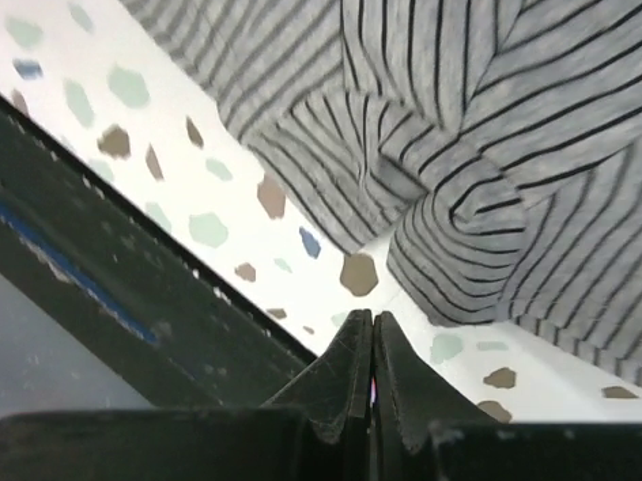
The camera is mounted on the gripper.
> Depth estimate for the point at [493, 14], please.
11.9 centimeters.
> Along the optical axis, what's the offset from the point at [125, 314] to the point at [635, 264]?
-14.0 centimeters.
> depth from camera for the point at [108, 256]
25.7 centimeters.
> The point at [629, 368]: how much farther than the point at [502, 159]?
2.5 centimeters.
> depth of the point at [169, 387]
28.4 centimeters.
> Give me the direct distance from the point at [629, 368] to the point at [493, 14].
10.7 centimeters.
